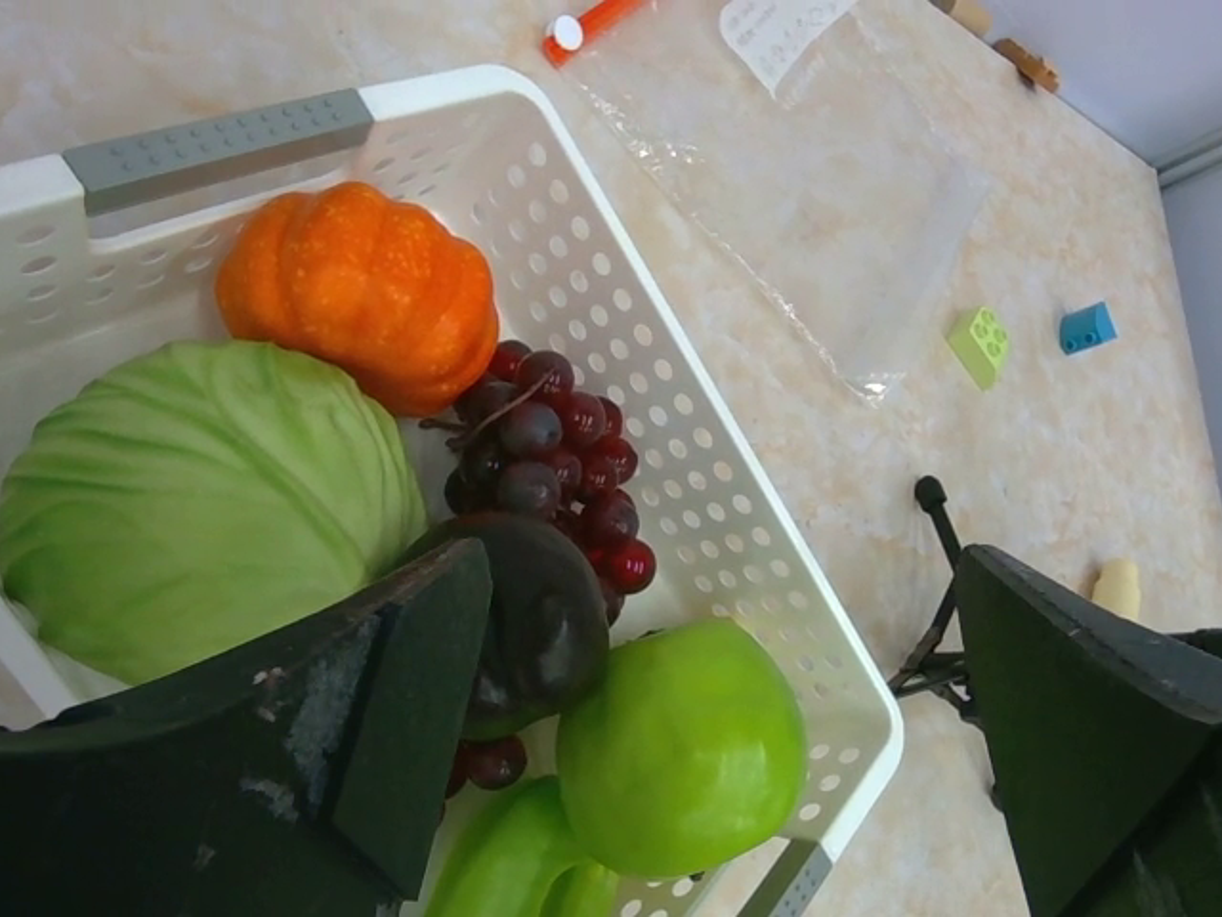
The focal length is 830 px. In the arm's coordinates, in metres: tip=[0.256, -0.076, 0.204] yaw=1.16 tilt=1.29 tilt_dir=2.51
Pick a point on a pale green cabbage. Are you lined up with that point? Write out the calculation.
Pale green cabbage: at (210, 501)
Spot straight below the gripper: (518, 619)
Error right in the picture ≈ -0.071 m
Error up in the picture ≈ 0.023 m
Picture right, in the arm's axes = (cos(yaw), sin(yaw)) = (cos(1.16), sin(1.16)) = (0.399, 0.917)
Picture up, in the arm's axes = (-sin(yaw), cos(yaw)) = (-0.917, 0.399)
Move = error right × picture right + error up × picture up = -0.071 × (0.399, 0.917) + 0.023 × (-0.917, 0.399) = (-0.049, -0.056) m
New position = tip + move = (0.256, -0.076) + (-0.049, -0.056) = (0.207, -0.132) m
Length of the move = √((-0.049)² + (-0.056)²) = 0.074 m
Lined up (within 0.02 m)? 0.074 ≥ 0.02, so no
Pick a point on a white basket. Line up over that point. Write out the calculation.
White basket: at (31, 304)
Spot straight below the gripper: (518, 619)
Error right in the picture ≈ -0.119 m
Error up in the picture ≈ 0.082 m
Picture right, in the arm's axes = (cos(yaw), sin(yaw)) = (cos(1.16), sin(1.16)) = (0.399, 0.917)
Picture up, in the arm's axes = (-sin(yaw), cos(yaw)) = (-0.917, 0.399)
Move = error right × picture right + error up × picture up = -0.119 × (0.399, 0.917) + 0.082 × (-0.917, 0.399) = (-0.123, -0.076) m
New position = tip + move = (0.256, -0.076) + (-0.123, -0.076) = (0.133, -0.152) m
Length of the move = √((-0.123)² + (-0.076)²) = 0.145 m
Lined up before the move (within 0.02 m)? 0.145 ≥ 0.02, so no
